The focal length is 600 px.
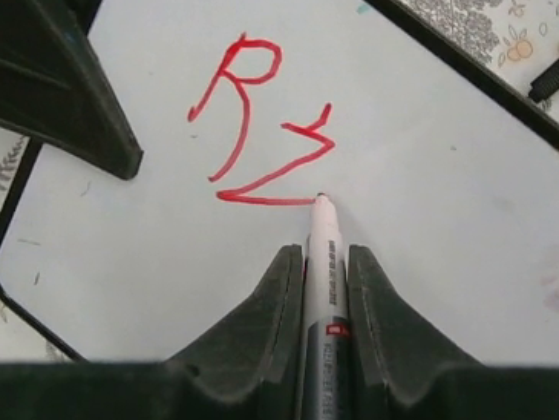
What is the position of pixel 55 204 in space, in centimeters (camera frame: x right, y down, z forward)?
(-8.7, -0.2, 24.5)

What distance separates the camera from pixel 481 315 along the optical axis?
0.187 metres

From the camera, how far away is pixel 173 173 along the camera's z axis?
0.216 m

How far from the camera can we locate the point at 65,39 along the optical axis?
7.93 inches

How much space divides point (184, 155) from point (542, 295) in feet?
0.413

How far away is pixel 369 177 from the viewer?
0.187 metres

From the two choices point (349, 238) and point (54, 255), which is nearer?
point (349, 238)

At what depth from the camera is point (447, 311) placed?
0.628ft

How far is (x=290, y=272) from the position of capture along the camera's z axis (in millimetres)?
126

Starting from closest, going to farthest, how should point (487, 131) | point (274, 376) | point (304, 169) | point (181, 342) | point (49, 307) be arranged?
point (274, 376) < point (487, 131) < point (304, 169) < point (181, 342) < point (49, 307)

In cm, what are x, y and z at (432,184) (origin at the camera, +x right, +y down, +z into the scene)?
(4.7, -0.8, 17.9)

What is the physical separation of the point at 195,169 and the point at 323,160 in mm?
48

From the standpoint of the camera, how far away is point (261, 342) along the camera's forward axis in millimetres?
89

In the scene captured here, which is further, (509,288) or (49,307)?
(49,307)

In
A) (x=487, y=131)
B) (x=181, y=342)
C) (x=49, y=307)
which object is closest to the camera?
(x=487, y=131)

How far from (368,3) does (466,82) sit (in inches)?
1.41

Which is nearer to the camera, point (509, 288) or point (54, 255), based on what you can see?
point (509, 288)

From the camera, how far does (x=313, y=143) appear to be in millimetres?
190

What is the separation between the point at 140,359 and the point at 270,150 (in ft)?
0.357

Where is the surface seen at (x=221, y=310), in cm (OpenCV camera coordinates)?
(-2.1, 3.7, 22.8)

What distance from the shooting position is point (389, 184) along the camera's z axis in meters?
0.185

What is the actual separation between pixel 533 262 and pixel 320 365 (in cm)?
10.1

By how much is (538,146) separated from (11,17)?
0.172 m
